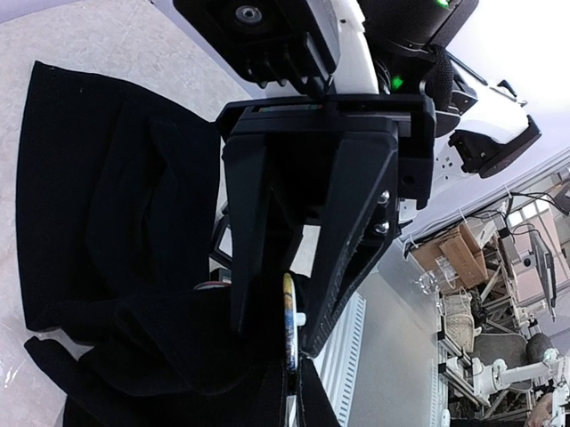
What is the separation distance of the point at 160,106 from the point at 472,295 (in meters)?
1.766

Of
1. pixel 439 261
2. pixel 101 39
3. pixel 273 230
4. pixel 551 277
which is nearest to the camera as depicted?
pixel 273 230

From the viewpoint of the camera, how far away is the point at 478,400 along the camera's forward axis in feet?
2.696

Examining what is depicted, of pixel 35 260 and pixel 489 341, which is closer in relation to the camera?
pixel 35 260

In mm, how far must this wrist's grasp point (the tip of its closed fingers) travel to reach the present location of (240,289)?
33

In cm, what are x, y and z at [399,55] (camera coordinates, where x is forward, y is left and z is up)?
(15.5, -6.6, 8.9)

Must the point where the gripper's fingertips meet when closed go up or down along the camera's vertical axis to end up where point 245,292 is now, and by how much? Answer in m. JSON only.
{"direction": "up", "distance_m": 0.025}

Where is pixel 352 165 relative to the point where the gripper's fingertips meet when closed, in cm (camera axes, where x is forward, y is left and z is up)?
(1.3, -2.3, 6.9)

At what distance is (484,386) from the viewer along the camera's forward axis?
813 millimetres

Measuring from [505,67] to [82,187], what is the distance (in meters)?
0.812

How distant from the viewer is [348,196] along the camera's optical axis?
4.05 inches

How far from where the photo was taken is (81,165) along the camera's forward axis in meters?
0.324

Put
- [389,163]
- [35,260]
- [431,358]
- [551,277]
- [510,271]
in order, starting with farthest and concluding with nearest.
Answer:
1. [510,271]
2. [431,358]
3. [551,277]
4. [35,260]
5. [389,163]

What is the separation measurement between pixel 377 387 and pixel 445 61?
574 millimetres

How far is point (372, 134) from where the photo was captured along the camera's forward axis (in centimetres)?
10.8

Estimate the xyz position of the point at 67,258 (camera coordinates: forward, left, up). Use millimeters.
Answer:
(270, 226, -49)

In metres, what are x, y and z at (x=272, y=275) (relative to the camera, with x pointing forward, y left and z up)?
(0.136, 0.005, -0.028)

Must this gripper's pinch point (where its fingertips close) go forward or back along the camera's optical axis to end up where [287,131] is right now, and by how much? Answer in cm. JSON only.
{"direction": "forward", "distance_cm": 2.7}

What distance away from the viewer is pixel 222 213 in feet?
1.527

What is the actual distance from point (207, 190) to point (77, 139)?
20.0cm

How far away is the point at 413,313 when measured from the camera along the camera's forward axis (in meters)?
0.763

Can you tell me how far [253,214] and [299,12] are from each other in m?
0.070

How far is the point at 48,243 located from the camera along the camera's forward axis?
0.262m

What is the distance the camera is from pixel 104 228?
0.308m

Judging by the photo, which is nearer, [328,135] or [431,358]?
[328,135]

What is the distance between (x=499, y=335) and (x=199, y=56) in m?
2.015
